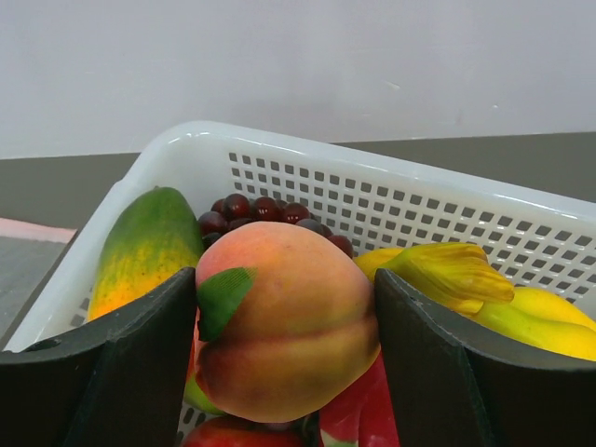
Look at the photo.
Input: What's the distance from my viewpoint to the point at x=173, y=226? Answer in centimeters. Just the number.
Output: 19.4
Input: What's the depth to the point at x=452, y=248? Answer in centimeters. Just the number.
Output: 14.0
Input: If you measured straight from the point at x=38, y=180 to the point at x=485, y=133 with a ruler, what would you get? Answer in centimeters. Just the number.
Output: 45.4
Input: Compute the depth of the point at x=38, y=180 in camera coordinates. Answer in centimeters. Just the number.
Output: 37.7
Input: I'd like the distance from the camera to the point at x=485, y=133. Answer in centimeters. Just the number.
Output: 34.8
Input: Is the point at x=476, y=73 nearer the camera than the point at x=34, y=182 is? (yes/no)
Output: yes
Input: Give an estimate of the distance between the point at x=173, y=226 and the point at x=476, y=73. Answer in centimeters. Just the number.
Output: 26.1
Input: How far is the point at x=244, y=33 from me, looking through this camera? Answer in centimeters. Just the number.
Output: 26.3
